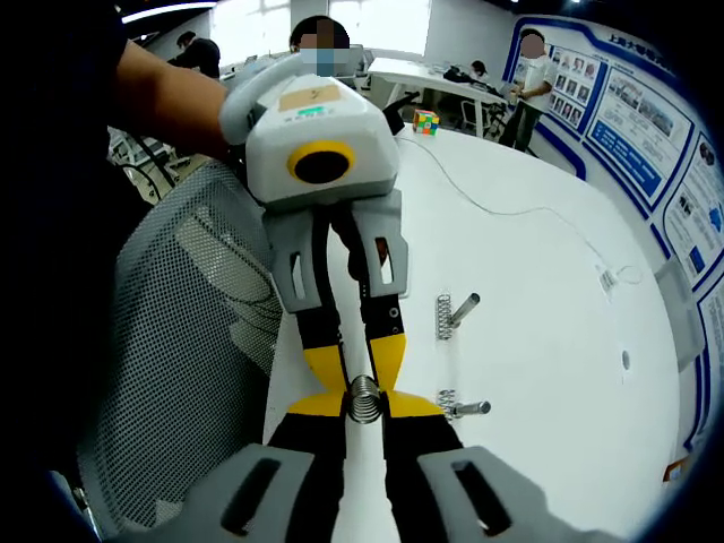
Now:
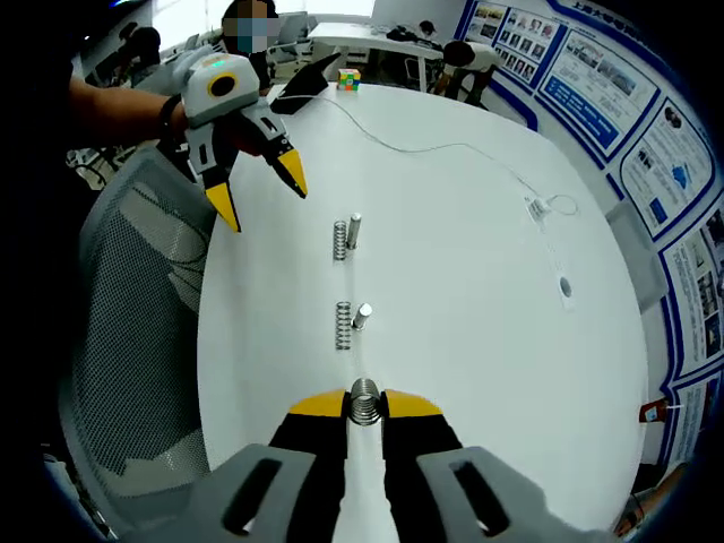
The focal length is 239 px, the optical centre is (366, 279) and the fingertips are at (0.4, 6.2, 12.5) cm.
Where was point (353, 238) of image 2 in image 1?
[461, 317]
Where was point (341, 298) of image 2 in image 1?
[444, 384]
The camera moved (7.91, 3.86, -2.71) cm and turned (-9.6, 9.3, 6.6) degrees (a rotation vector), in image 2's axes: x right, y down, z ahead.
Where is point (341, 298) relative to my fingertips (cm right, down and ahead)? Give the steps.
Same point in image 1: (444, 384)
Lens distortion: too large to triangulate
Depth by eye ≈ 27.0 cm
Right of the camera = (x - centre x) × depth / focal length = (341 - 366) × 27.0 / 239 = -2.8 cm
Down from the camera = (y - centre y) × depth / focal length = (298 - 279) × 27.0 / 239 = 2.1 cm
Offset = (right, down, depth) - fingertips = (-2.8, 2.1, 27.0) - (0.4, 6.2, 12.5) = (-3.2, -4.1, 14.5) cm
Is that point where the fingertips would close? no
